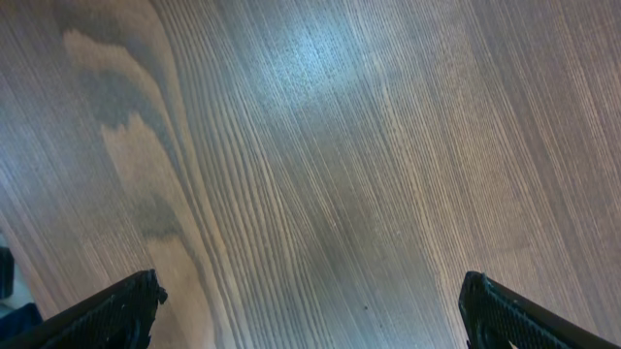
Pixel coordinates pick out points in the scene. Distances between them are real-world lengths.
> What distance separates the spot at 271,189 from the spot at 262,281? No need to be exact. Say it as you would aloud.
Ninety-nine millimetres.
> the depth at the spot at 529,79? No need to be exact. Say it as you would aloud.
Three hundred three millimetres.
> How far away from the viewer does the spot at 503,38 sit? No need to be exact. Say it as you would aloud.
Three hundred one millimetres.
> Give me the range from the camera to the spot at 262,281. No need to be exact. Say it as you would aloud.
Three hundred thirty-two millimetres.
> Calculate the distance from the spot at 529,79 to the spot at 49,215. No need to be exact. Say it as you would aloud.
Five hundred twelve millimetres.
